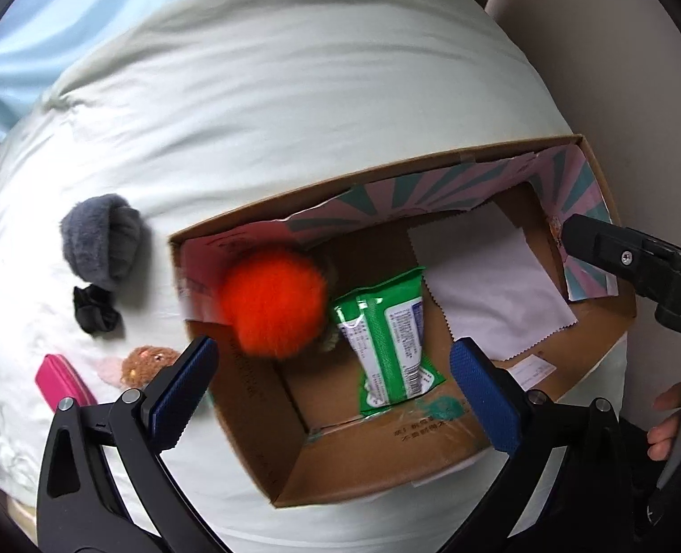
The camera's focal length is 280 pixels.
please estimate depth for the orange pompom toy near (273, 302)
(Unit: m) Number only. 0.153
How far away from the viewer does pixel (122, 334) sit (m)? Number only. 0.220
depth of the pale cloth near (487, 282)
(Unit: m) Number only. 0.213
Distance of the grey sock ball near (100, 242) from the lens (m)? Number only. 0.167
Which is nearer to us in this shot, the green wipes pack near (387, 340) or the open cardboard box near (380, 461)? open cardboard box
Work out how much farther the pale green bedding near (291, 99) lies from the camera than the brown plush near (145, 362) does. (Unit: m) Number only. 0.050
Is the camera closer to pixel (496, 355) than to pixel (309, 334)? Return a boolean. False
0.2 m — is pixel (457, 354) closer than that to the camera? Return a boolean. True
